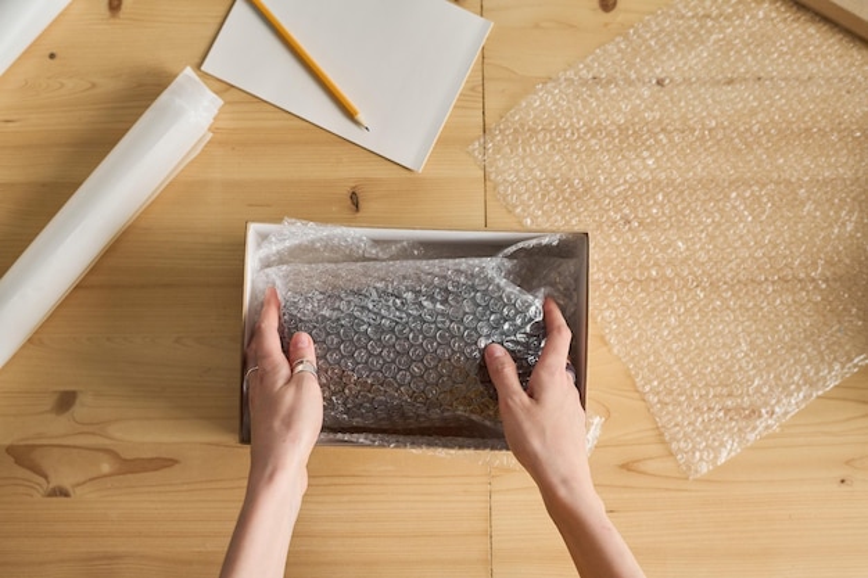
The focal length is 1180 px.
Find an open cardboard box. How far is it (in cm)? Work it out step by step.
Location: (444, 243)
Edges: (244, 284), (585, 279)
Size in pixels = √((585 − 244)² + (284 − 279)²) = 341 px
True size ≈ 29.5 cm
Distance = focal length × true size / size in pixels = 1180 × 29.5 / 341 = 102.1 cm
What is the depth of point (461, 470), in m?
1.059
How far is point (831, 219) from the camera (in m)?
1.098
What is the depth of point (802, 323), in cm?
108.7
